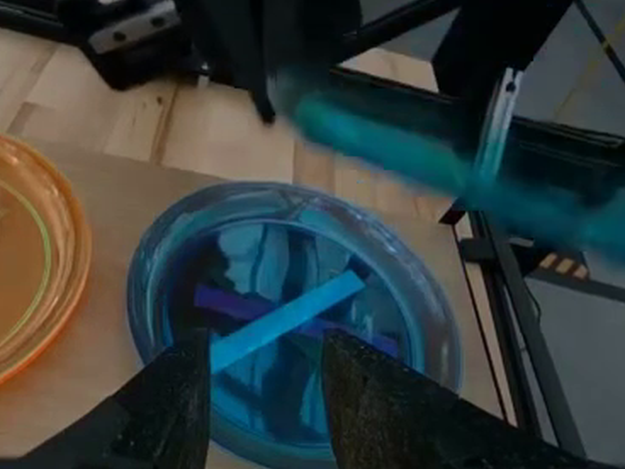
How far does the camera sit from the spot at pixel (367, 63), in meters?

0.755 m

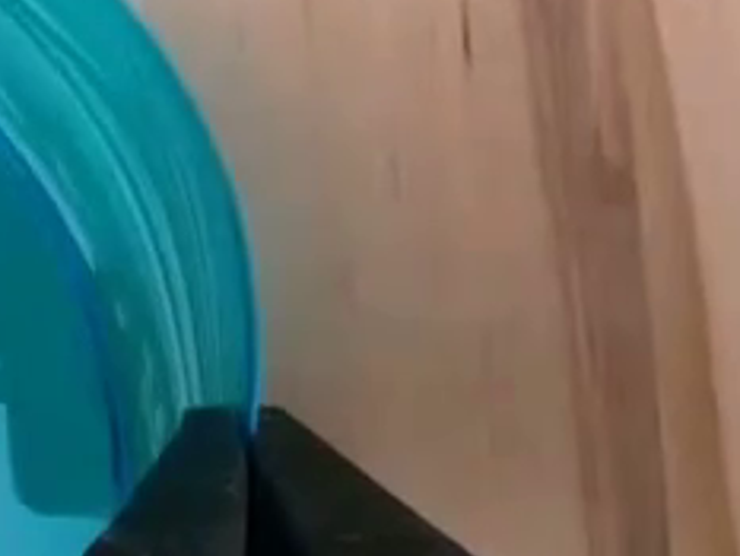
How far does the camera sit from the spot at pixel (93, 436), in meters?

0.116 m

